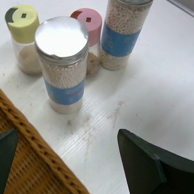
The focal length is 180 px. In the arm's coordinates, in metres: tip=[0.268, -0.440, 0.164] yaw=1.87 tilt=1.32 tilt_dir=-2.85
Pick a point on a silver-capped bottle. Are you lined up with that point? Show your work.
Silver-capped bottle: pixel (62, 63)
Spot straight below the gripper: (69, 164)
Offset right in the image ≈ -0.006 m
Offset up in the image ≈ 0.079 m
Image right, in the arm's axes = (cos(yaw), sin(yaw)) = (cos(1.87), sin(1.87)) = (-0.295, 0.956)
Image up, in the arm's axes = (-sin(yaw), cos(yaw)) = (-0.956, -0.295)
Move = offset right × image right + offset up × image up = -0.006 × (-0.295, 0.956) + 0.079 × (-0.956, -0.295) = (-0.074, -0.029) m
Goal = tip + move = (0.268, -0.440) + (-0.074, -0.029) = (0.194, -0.469) m
Distance to move = √((-0.074)² + (-0.029)²) = 0.079 m
Lined up (within 0.02 m)? 0.079 ≥ 0.02, so no
